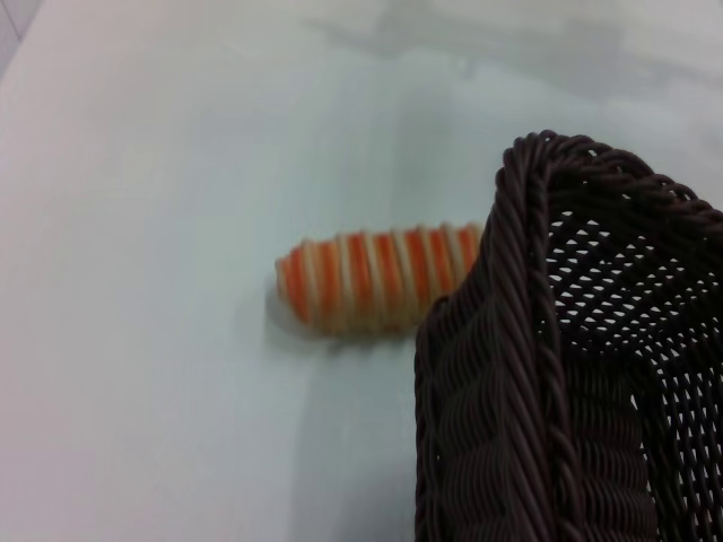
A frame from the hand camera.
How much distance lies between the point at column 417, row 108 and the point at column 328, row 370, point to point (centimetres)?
Just about 25.0 cm.
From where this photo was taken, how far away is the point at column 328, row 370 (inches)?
It's about 16.4 in away.
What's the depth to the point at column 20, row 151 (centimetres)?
Maybe 52.3 cm.
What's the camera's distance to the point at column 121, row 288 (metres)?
Close to 0.451 m.
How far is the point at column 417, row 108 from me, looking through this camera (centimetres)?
I'd say 56.0 cm.
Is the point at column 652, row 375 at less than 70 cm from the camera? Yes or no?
Yes.
